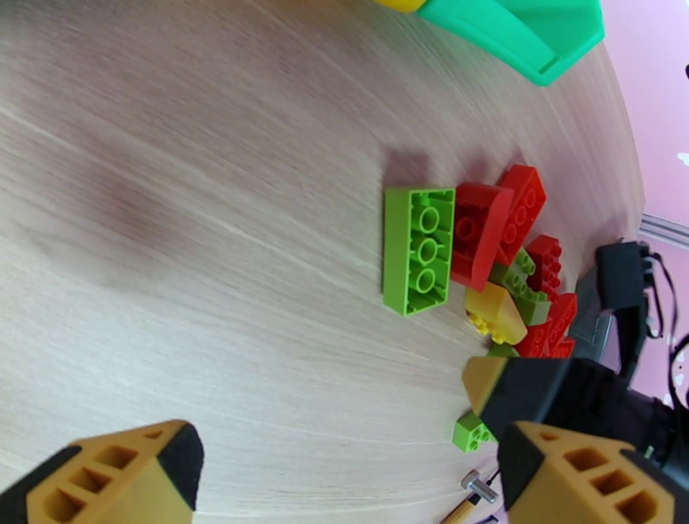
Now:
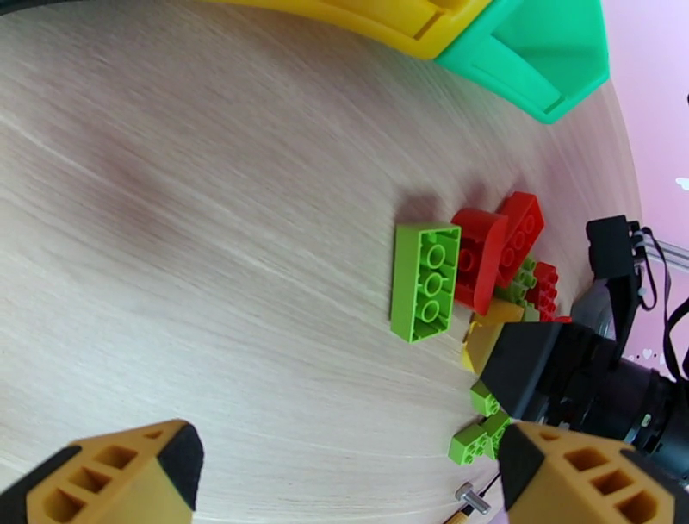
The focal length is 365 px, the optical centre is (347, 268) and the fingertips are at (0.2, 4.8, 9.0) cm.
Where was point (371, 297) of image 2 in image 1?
[361, 267]
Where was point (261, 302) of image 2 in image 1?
[239, 273]
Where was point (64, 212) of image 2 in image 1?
[34, 183]
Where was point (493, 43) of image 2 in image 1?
out of view
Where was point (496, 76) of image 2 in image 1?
[484, 30]
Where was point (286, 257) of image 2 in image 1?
[264, 222]
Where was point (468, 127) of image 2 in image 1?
[458, 88]
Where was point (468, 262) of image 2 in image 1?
[467, 231]
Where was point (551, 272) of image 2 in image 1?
[554, 245]
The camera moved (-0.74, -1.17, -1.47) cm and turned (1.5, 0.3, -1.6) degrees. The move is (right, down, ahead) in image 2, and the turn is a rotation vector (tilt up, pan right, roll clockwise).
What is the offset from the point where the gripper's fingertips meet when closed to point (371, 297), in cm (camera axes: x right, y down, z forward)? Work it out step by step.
Same point in image 1: (361, 267)
Lens distortion: small
With the camera's turn undone = (361, 267) rotated by (-1.5, -0.3, 1.6) degrees = (359, 277)
Disparity in y = 277 - 297 = -20 px
Pixels from centre = 277 - 268 = 9 px
Depth = (focal length * move down - pixels from centre * move ahead) / disparity = (365 * (-1.17) - 9 * (-1.47)) / (-20) = (-427.05 - (-13.23)) / (-20) = -413.82 / (-20) = 20.7 cm
Right of the camera = (x - centre x) * depth / focal length = (371 - 347) * 20.7 / 365 = 1.4 cm
Down from the camera = (y - centre y) * depth / focal length = (297 - 268) * 20.7 / 365 = 1.6 cm
From the fingertips = (right, down, depth) - fingertips = (1.4, 1.6, 20.7) - (0.2, 4.8, 9.0) = (1.2, -3.2, 11.7) cm
Between the fingers? no
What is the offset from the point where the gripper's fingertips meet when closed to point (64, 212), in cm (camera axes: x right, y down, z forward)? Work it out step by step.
Same point in image 1: (34, 183)
Lens distortion: too large to triangulate
Depth ≈ 10.9 cm
Right of the camera ≈ -11.4 cm
Down from the camera ≈ -2.3 cm
From the fingertips = (right, down, depth) - fingertips = (-11.4, -2.3, 10.9) - (0.2, 4.8, 9.0) = (-11.6, -7.1, 1.9) cm
Between the fingers? no
